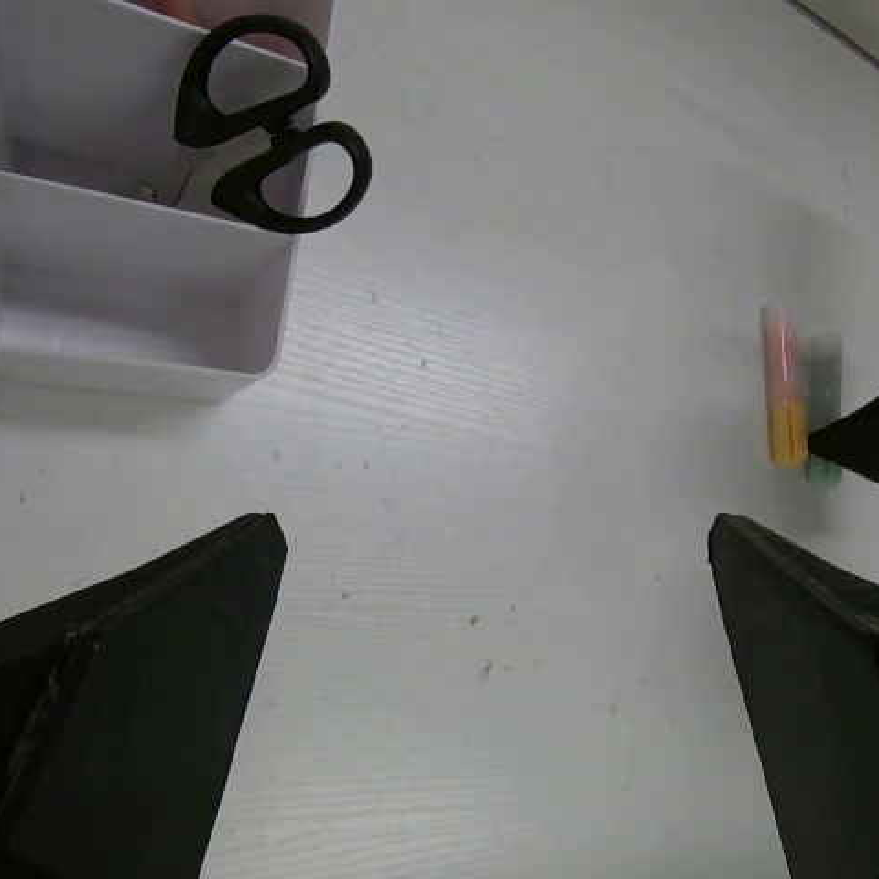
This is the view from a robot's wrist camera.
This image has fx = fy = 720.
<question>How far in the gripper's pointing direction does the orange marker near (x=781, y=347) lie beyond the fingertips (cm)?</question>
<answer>29.5 centimetres forward.</answer>
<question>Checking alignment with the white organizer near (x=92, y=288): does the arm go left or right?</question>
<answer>That's left.</answer>
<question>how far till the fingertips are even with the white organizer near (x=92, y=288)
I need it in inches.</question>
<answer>6.0 inches from the fingertips.</answer>
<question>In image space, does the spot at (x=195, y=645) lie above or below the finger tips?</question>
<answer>In the picture, the spot at (x=195, y=645) is below the finger tips.</answer>
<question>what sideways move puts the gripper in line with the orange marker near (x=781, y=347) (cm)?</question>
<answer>About 19.0 centimetres to the right.</answer>
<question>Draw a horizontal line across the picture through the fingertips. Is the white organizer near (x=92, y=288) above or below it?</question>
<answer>The white organizer near (x=92, y=288) appears above the fingertips in the picture.</answer>
